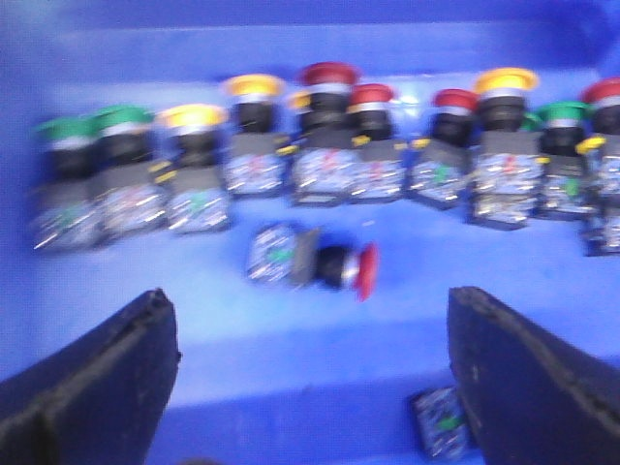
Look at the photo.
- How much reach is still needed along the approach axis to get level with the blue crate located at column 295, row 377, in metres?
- Approximately 0.142m
